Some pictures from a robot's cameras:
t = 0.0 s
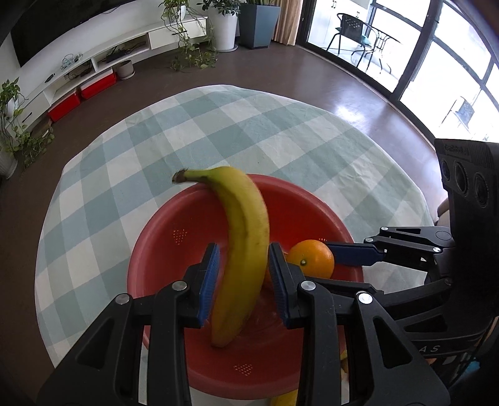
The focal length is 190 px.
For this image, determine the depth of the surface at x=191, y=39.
The surface at x=191, y=39 lies at roughly 119.9 cm from the camera.
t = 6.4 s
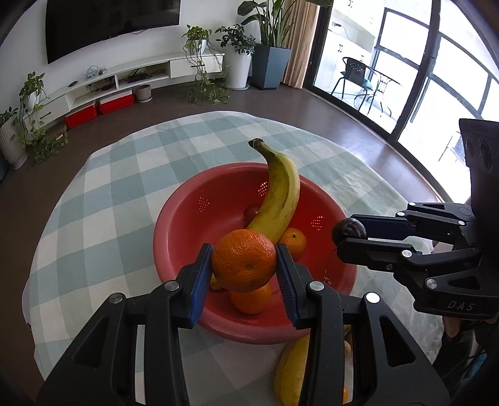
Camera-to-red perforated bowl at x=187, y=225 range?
The range from the camera to the red perforated bowl at x=187, y=225 is 19.3 cm.
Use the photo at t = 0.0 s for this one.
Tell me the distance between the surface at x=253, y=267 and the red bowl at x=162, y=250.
From the surface at x=253, y=267 to the red bowl at x=162, y=250 it is 8.3 cm.
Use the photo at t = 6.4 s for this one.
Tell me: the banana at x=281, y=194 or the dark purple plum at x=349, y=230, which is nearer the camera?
In the comparison between the banana at x=281, y=194 and the dark purple plum at x=349, y=230, the closer to the camera is the dark purple plum.
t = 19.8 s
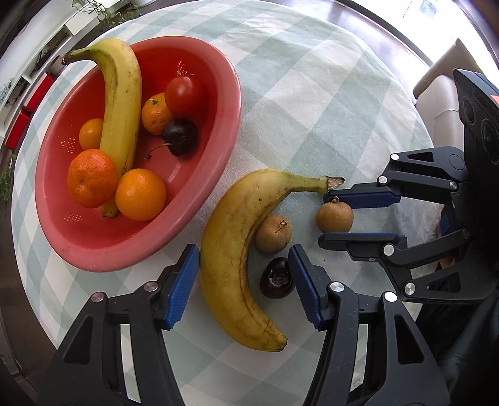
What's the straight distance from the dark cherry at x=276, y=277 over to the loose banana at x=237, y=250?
The distance separating the dark cherry at x=276, y=277 and the loose banana at x=237, y=250 is roughly 3.2 cm.
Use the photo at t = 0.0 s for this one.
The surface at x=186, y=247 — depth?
The scene depth at the surface at x=186, y=247 is 18.1 cm.
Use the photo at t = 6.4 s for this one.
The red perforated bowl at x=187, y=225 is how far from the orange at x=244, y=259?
The actual distance between the orange at x=244, y=259 and the red perforated bowl at x=187, y=225 is close to 11.1 cm.
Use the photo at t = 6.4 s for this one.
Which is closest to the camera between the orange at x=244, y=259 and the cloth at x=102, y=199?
Comparing the orange at x=244, y=259 with the cloth at x=102, y=199, the nearer to the camera is the orange.
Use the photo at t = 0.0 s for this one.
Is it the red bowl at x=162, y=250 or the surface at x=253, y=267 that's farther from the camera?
Checking the red bowl at x=162, y=250 against the surface at x=253, y=267, the farther from the camera turns out to be the red bowl at x=162, y=250.
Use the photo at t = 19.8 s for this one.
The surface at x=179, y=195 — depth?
Relative to the camera, the surface at x=179, y=195 sits at a depth of 8.8 cm.
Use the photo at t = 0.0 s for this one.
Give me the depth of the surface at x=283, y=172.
The z-distance from the camera to the surface at x=283, y=172 is 25.0 cm.
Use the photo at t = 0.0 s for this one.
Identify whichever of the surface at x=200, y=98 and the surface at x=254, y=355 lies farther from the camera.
Between the surface at x=200, y=98 and the surface at x=254, y=355, the greater distance from the camera belongs to the surface at x=200, y=98.
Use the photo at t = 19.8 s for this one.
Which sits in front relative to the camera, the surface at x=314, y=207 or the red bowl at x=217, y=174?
Measured from the camera, the closer of the surface at x=314, y=207 and the red bowl at x=217, y=174 is the red bowl at x=217, y=174.
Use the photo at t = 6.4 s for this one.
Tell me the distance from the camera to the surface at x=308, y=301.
The distance between the lens and the surface at x=308, y=301 is 7.1 cm.
